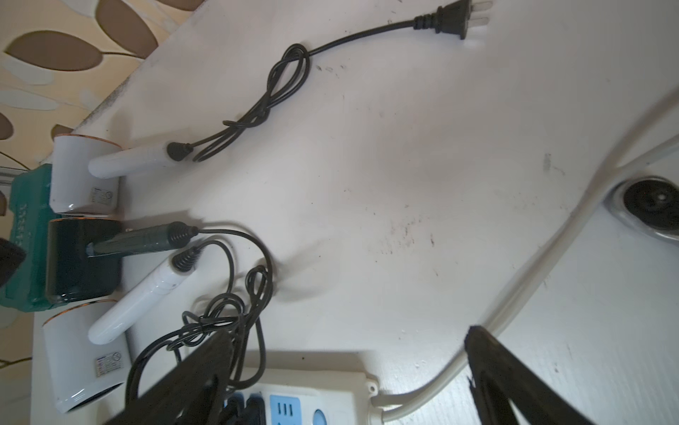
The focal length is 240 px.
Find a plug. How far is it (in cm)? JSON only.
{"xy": [451, 20], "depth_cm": 19.3}
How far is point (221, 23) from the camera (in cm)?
33.9
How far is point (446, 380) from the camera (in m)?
0.182
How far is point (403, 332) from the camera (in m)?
0.198
